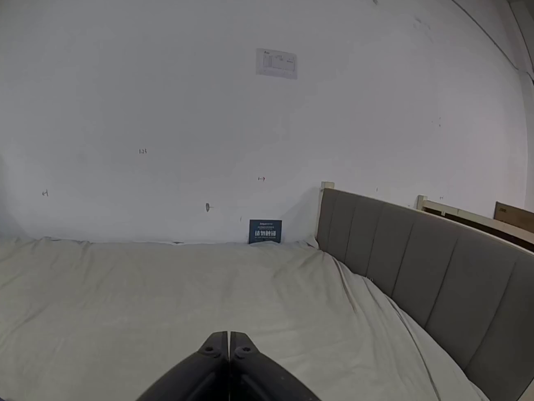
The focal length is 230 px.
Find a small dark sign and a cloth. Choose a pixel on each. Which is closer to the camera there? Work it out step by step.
Small dark sign: pixel (262, 229), depth ≈ 125.0 cm
Cloth: pixel (49, 325), depth ≈ 44.4 cm
Comparison: 44.4 < 125.0
Answer: cloth
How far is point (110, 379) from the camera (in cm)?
35.1
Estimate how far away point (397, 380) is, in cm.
33.0
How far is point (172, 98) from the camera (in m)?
1.020
